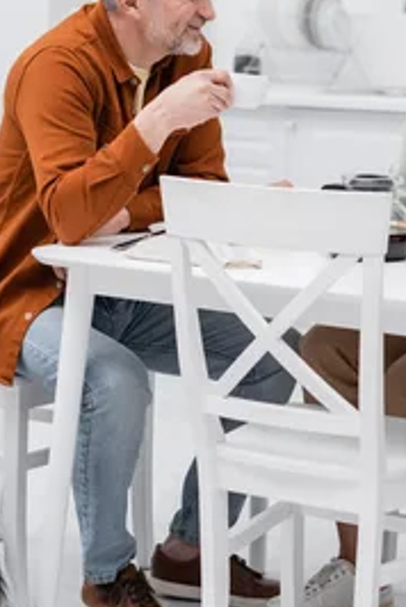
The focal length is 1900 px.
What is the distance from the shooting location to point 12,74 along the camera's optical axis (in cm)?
323

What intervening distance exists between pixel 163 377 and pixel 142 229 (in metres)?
2.30

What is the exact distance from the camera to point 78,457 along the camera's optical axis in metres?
3.19

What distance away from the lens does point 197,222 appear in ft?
8.88

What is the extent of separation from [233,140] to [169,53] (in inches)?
114

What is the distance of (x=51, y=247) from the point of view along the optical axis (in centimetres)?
307

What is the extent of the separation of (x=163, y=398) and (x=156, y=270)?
2.34 meters

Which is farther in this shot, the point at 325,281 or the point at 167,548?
the point at 167,548

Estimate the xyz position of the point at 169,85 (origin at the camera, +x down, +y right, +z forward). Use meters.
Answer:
(-0.39, -0.06, 3.36)

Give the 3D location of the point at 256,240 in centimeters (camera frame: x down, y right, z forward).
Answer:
(-9, 7, 265)

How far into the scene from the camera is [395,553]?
3.59 meters

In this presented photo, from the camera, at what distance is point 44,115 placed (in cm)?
315

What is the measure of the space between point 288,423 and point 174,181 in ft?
1.26

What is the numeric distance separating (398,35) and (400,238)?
137 inches

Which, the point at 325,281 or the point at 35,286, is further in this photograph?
the point at 35,286

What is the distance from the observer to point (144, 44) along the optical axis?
129 inches

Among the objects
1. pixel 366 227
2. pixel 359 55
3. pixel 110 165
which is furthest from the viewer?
pixel 359 55

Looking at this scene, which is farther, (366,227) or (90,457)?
(90,457)

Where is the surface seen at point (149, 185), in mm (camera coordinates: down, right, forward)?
(-210, -96, 3390)

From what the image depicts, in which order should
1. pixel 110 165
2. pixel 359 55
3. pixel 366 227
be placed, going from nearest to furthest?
pixel 366 227
pixel 110 165
pixel 359 55

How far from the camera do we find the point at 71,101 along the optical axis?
125 inches

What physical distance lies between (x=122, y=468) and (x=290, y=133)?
2992 millimetres

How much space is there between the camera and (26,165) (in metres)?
3.24
